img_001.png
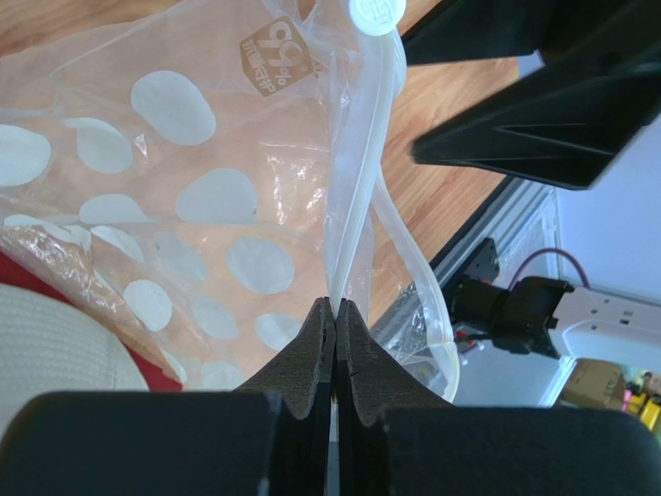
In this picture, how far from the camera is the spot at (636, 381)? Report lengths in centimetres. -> approximately 364.6 cm
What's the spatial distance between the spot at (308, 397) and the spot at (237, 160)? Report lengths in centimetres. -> approximately 25.7 cm
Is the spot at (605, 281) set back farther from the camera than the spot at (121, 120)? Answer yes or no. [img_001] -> yes
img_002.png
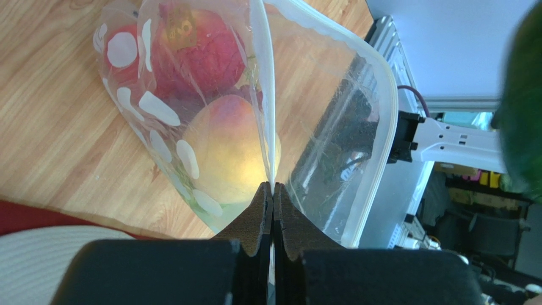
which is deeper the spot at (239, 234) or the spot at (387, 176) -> the spot at (387, 176)
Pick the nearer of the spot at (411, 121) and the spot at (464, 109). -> the spot at (411, 121)
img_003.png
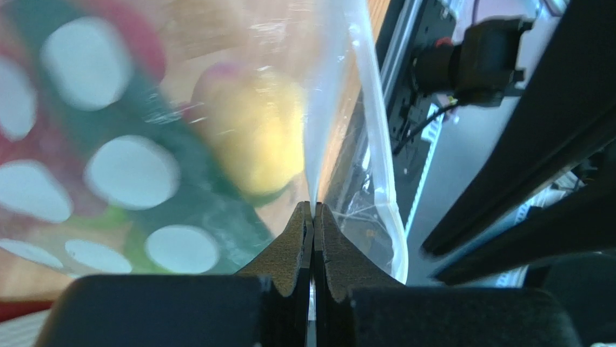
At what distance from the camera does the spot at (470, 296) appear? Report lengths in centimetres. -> approximately 3.3 cm
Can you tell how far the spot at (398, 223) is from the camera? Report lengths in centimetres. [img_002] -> approximately 85.1 cm
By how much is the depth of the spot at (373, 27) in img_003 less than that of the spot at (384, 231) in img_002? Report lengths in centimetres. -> 37.4 cm
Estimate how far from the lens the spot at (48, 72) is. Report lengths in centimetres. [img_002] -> approximately 24.5 cm
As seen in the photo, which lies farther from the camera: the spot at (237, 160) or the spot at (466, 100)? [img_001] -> the spot at (466, 100)
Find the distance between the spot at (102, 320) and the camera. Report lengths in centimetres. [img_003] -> approximately 3.1 cm
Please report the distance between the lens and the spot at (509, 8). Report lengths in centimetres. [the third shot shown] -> approximately 57.6 cm
